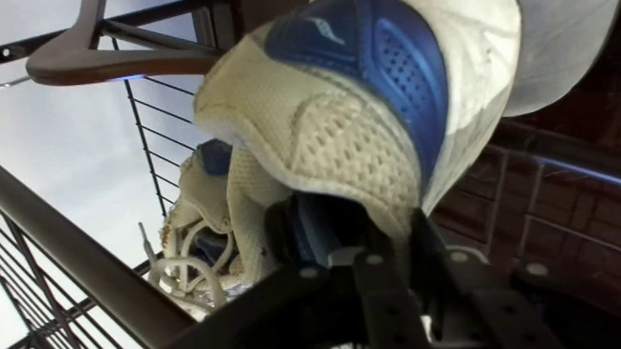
The z-distance from the camera to the sneaker at (366, 81) is 14.2 cm.
Of the spot at pixel (478, 193) and the spot at pixel (586, 342), the one in front from the camera's view is the spot at pixel (586, 342).
The z-distance from the camera to the spot at pixel (71, 33) is 38.7 cm.
Seen from the camera, the spot at pixel (556, 246) lies at a depth of 39.4 cm.
The spot at pixel (82, 258) is at a depth of 15.9 cm.
The depth of the spot at pixel (438, 88) is 15.5 cm.
The distance of the spot at pixel (595, 37) from the sneaker at (366, 81) is about 22.6 cm.
